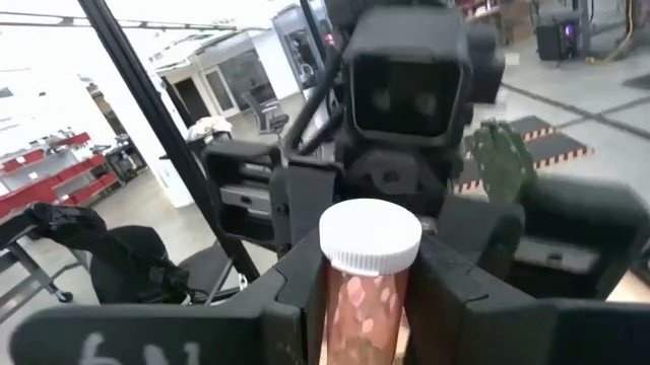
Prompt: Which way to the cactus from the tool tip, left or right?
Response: From what I can see, right.

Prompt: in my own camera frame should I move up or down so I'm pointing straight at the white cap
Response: Direction: up.

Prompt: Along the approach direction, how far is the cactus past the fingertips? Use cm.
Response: Still 30.1 cm.

